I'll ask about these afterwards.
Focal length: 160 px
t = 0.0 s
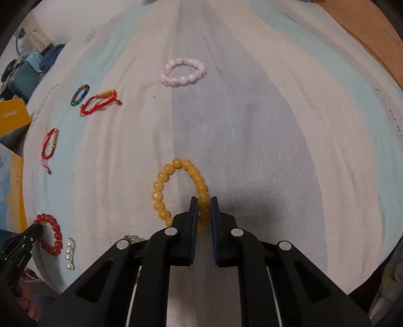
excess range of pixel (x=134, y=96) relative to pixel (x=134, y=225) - 58mm
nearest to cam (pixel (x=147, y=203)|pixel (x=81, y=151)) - pixel (x=147, y=203)
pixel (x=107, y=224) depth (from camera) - 135mm
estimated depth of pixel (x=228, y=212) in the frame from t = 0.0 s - 133mm
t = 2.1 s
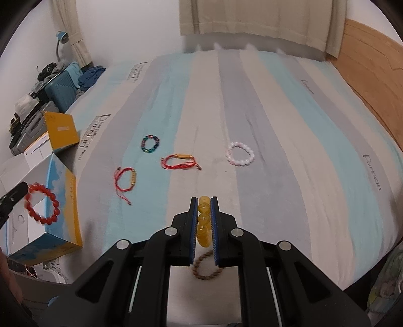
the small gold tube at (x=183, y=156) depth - 365mm
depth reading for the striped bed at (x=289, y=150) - 369mm
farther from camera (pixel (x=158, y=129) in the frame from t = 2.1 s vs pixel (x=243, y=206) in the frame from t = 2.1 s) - pixel (x=158, y=129) in the frame from t = 2.1 s
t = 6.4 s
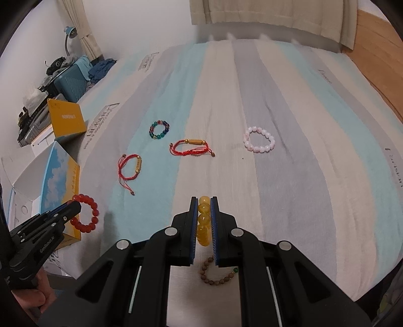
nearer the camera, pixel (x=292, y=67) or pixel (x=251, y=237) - pixel (x=251, y=237)
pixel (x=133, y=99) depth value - 520mm
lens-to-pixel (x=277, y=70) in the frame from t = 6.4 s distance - 537mm
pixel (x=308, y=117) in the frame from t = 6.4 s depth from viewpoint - 346mm
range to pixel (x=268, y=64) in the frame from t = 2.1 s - 754mm
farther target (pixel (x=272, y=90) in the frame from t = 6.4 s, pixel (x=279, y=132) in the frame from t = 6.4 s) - pixel (x=272, y=90) in the frame from t = 6.4 s
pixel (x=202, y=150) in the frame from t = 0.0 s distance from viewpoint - 155mm
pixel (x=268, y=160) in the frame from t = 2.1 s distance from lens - 354mm
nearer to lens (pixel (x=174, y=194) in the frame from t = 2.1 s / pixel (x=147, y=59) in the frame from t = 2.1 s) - pixel (x=174, y=194) in the frame from t = 2.1 s
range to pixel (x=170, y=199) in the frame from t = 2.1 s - 309mm
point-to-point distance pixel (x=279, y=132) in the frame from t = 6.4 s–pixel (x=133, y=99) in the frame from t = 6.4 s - 522mm
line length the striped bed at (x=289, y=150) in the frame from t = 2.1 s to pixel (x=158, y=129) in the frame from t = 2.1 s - 382mm
